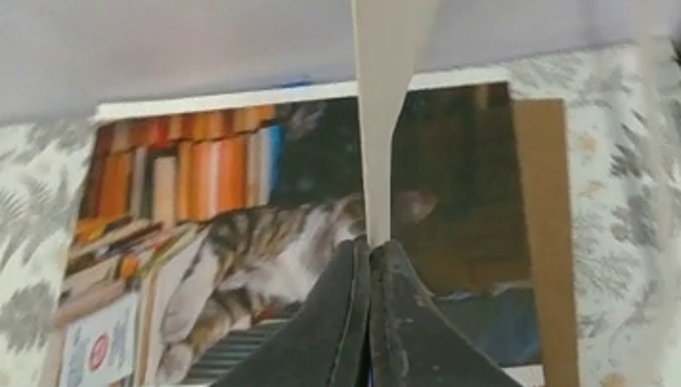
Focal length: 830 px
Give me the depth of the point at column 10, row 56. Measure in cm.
75.3

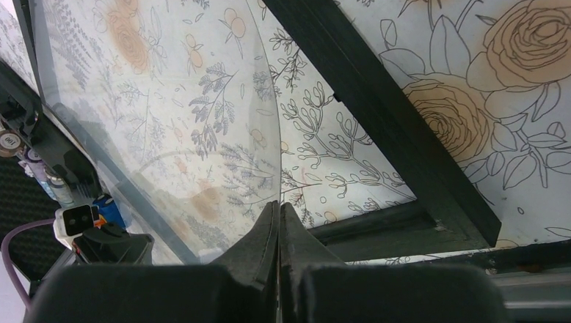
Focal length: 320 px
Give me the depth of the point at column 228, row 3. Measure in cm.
15.5

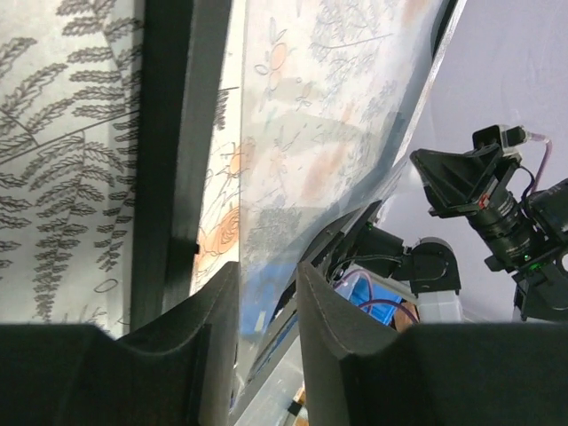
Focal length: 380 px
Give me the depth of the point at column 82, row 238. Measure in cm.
10.4

